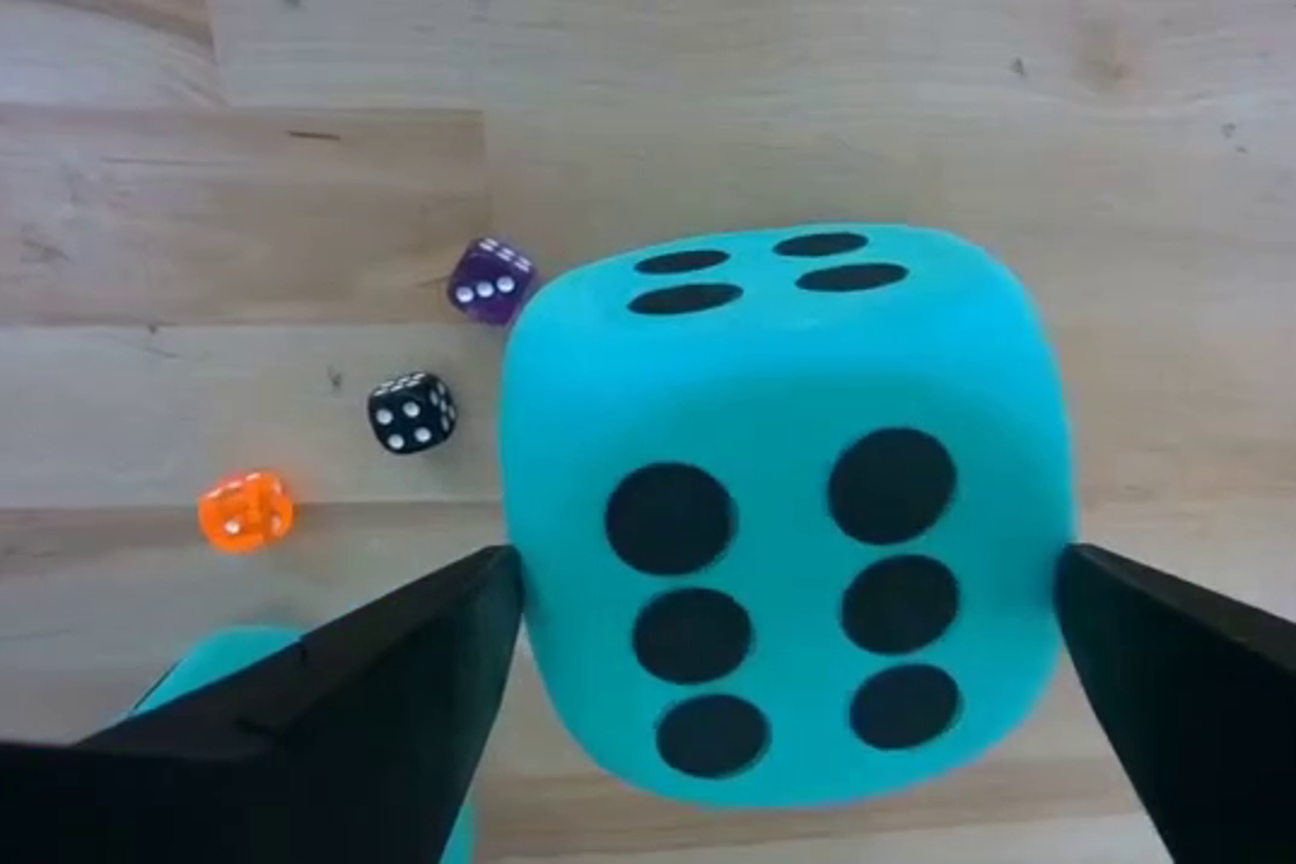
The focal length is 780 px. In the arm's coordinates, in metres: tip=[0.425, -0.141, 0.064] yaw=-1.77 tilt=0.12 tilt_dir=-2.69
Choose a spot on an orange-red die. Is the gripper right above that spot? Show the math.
Orange-red die: at (244, 510)
Where the gripper would land: (793, 572)
Gap right in the image ≈ -0.113 m
Gap up in the image ≈ -0.024 m (measured parallel to the ground, though from here the point appears above the landing spot)
Image right, in the arm's axes = (cos(yaw), sin(yaw)) = (cos(-1.77), sin(-1.77)) = (-0.198, -0.980)
Image up, in the arm's axes = (-sin(yaw), cos(yaw)) = (0.980, -0.198)
Move = gap right · image right + gap up · image up = -0.113 · (-0.198, -0.980) + (-0.024) · (0.980, -0.198) = (-0.001, 0.115) m
Goal = tip + move = (0.425, -0.141) + (-0.001, 0.115) = (0.424, -0.026) m
Distance to move = √((-0.001)² + 0.115²) = 0.115 m
Lined up (within 0.02 m)? 0.115 ≥ 0.02, so no
